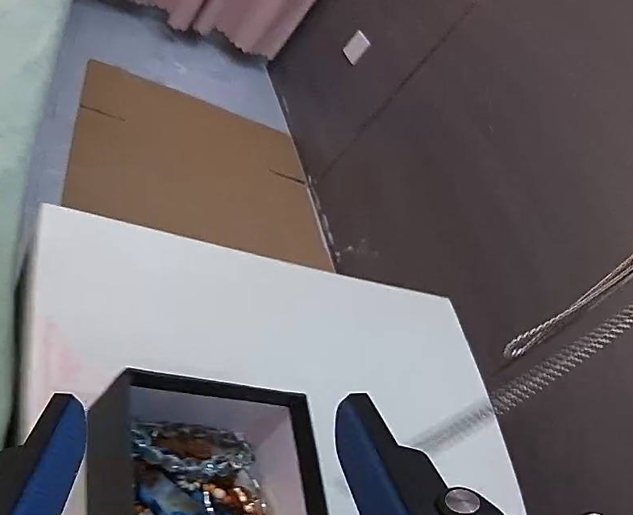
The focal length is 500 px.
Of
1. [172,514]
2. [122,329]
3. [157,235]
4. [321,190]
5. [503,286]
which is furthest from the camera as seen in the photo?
[321,190]

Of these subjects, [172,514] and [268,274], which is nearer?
[172,514]

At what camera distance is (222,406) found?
240 millimetres

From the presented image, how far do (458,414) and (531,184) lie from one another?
595 mm

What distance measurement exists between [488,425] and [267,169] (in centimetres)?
104.2

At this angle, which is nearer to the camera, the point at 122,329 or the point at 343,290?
the point at 122,329

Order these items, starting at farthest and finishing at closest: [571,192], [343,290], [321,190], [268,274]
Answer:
1. [321,190]
2. [571,192]
3. [343,290]
4. [268,274]

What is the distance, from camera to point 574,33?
2.773 ft

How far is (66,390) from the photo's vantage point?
0.750 ft

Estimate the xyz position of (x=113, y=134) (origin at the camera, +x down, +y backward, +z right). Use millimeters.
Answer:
(-292, -1062, -463)

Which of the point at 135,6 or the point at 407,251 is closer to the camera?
the point at 407,251

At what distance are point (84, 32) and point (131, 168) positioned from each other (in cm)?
59.1

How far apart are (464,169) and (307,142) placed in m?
0.61

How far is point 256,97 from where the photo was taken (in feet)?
5.35

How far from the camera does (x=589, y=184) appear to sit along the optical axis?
0.79 meters

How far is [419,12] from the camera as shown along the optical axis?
1.22 metres

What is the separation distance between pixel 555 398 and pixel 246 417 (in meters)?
0.69

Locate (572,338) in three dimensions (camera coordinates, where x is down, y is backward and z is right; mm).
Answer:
(129, -755, 440)

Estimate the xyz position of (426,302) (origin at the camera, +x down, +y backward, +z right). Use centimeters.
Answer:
(4.7, -52.7, 12.0)

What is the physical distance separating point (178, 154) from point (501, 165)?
749 mm

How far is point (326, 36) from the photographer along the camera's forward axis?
60.98 inches

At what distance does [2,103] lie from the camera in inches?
12.72

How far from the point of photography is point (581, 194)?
2.624ft
